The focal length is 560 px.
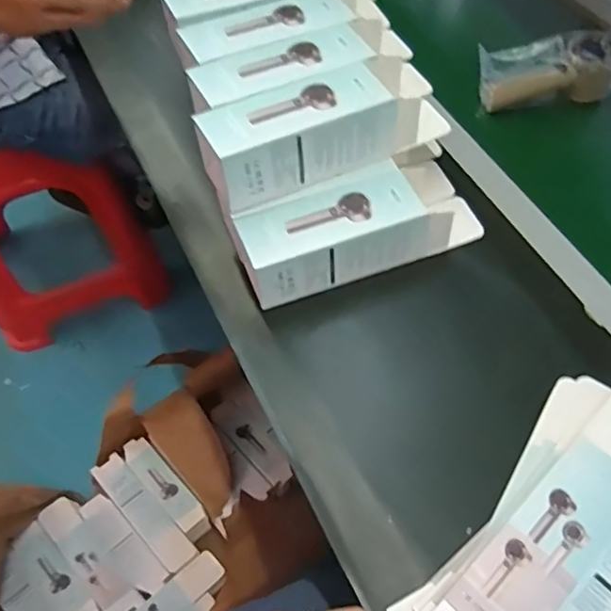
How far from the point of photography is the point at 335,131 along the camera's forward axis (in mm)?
492

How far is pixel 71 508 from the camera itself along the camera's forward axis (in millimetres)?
1075

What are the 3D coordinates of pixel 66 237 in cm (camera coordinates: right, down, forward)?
(-62.7, -17.4, 157.3)

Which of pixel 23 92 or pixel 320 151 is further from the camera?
pixel 23 92

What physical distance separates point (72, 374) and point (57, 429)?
14.3 centimetres

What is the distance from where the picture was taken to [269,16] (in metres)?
0.565

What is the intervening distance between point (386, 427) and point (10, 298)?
1.119m

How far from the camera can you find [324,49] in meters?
0.534

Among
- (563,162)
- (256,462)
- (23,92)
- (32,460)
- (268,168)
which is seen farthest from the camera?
(32,460)

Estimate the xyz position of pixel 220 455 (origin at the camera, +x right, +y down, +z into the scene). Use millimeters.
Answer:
(-168, 302, 1123)

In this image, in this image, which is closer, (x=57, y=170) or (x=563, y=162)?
(x=563, y=162)

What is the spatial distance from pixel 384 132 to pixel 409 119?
0.086ft

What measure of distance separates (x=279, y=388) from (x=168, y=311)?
99.5 cm

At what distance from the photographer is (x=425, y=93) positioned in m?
0.594

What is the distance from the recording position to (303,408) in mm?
478

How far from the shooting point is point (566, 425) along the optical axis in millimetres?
424

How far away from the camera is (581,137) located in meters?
0.689

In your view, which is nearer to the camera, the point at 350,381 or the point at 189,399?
the point at 350,381

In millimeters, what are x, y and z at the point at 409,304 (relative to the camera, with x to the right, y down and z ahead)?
(97, 0, 516)

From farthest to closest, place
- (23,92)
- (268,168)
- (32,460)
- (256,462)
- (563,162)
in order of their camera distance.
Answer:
1. (32,460)
2. (256,462)
3. (23,92)
4. (563,162)
5. (268,168)

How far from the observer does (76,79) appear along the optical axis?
39.96 inches

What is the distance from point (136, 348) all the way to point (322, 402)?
1047 millimetres

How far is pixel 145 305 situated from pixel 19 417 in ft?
1.324
